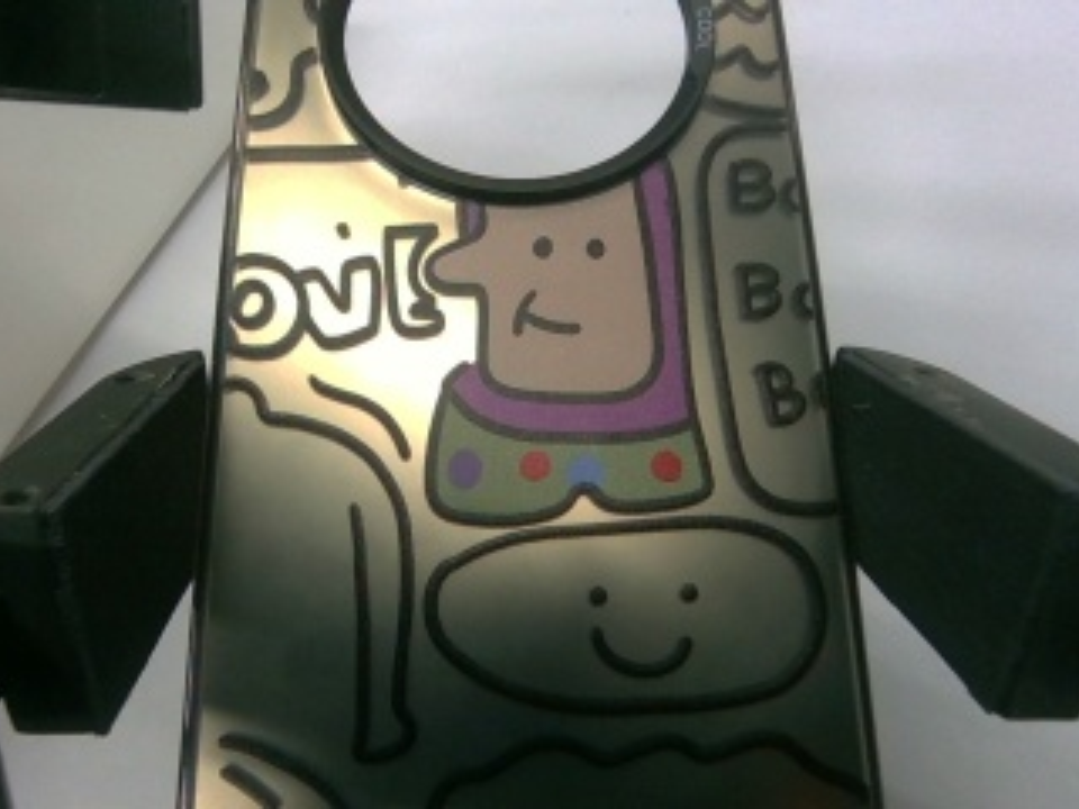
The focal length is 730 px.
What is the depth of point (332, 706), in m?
0.08
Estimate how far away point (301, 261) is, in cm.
8.7
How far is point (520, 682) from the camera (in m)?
0.07
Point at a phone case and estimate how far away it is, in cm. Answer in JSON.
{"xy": [527, 598], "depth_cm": 7.6}
